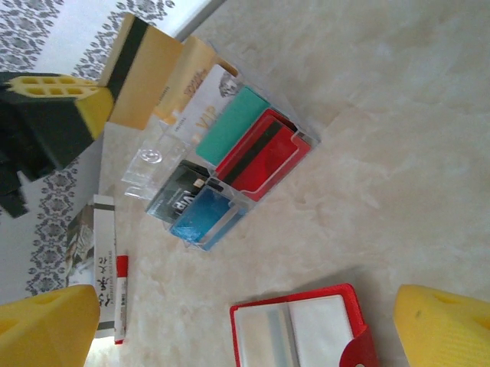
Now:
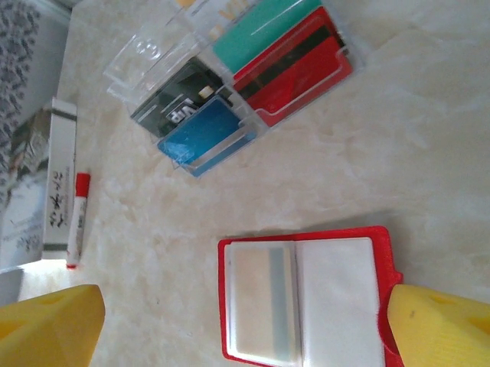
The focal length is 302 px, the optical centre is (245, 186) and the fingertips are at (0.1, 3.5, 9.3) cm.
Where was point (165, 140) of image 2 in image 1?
[174, 225]
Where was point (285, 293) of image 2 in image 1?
[285, 352]
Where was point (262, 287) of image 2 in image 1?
[266, 349]
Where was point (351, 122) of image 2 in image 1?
[317, 190]
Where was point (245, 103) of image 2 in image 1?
[230, 187]
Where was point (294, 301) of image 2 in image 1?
[293, 360]
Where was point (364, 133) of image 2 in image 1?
[328, 199]
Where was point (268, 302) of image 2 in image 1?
[272, 362]
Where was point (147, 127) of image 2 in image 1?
[159, 217]
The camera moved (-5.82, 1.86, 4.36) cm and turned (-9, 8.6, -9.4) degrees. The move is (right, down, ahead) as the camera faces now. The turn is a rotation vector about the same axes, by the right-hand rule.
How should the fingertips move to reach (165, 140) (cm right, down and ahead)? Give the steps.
In image 1: (174, 225)
Lens distortion: small
Without the rotation = (174, 225) rotated by (9, -8.6, 9.4) degrees = (123, 162)
Shift in x = 123 - 165 = -42 px
Pixels from centre = 123 - 245 = -122 px
Depth = (focal length * move right - pixels from centre * move ahead) / shift = (302 * (-5.82) - (-122) * 4.36) / (-42) = (-1757.64 - (-531.92)) / (-42) = -1225.72 / (-42) = 29.2 cm
Right of the camera = (x - centre x) * depth / focal length = (165 - 245) * 29.2 / 302 = -7.7 cm
Down from the camera = (y - centre y) * depth / focal length = (140 - 186) * 29.2 / 302 = -4.4 cm
Offset = (right, down, depth) - fingertips = (-7.7, -4.4, 29.2) - (0.1, 3.5, 9.3) = (-7.8, -7.9, 19.9) cm
Is that point where the fingertips would close? no
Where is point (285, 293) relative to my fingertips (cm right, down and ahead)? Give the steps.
In image 1: (285, 352)
Lens distortion: small
Without the rotation = (285, 352) rotated by (9, -8.6, 9.4) degrees = (216, 295)
Shift in x = 216 - 285 = -69 px
Pixels from centre = 216 - 245 = -29 px
Depth = (focal length * move right - pixels from centre * move ahead) / shift = (302 * (-5.82) - (-29) * 4.36) / (-69) = (-1757.64 - (-126.44)) / (-69) = -1631.2 / (-69) = 23.6 cm
Right of the camera = (x - centre x) * depth / focal length = (285 - 245) * 23.6 / 302 = 3.1 cm
Down from the camera = (y - centre y) * depth / focal length = (293 - 186) * 23.6 / 302 = 8.4 cm
Offset = (right, down, depth) - fingertips = (3.1, 8.4, 23.6) - (0.1, 3.5, 9.3) = (3.0, 4.9, 14.3) cm
Is that point where the fingertips would close? no
